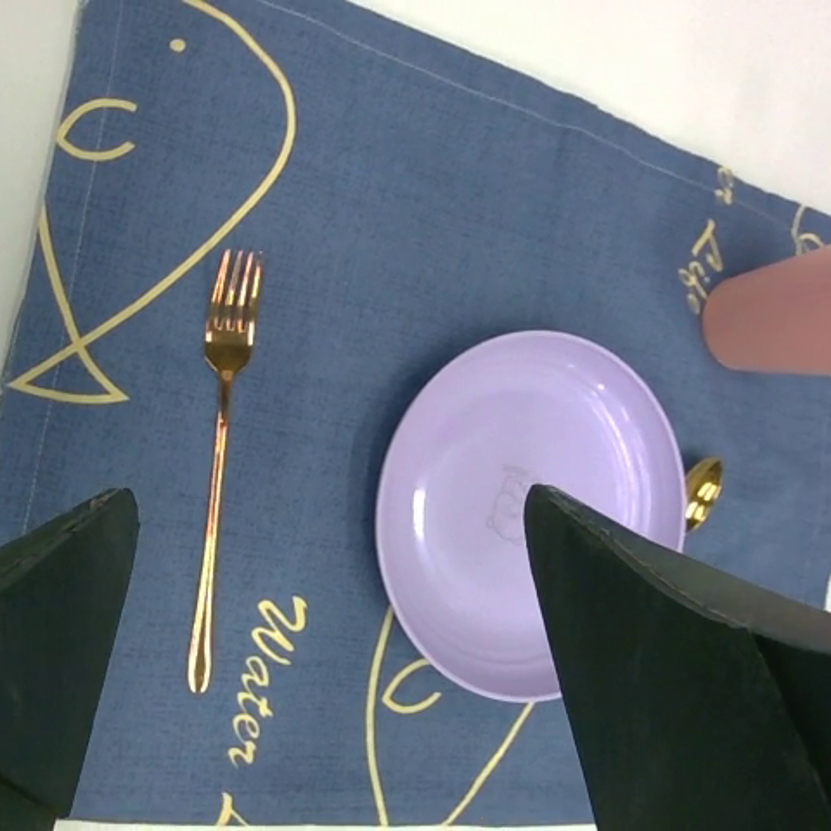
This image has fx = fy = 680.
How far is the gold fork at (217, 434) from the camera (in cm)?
32.9
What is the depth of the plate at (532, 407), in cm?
38.3
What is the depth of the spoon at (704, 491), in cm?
43.9
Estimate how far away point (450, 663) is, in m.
0.350
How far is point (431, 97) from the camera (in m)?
0.365
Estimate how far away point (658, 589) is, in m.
0.088
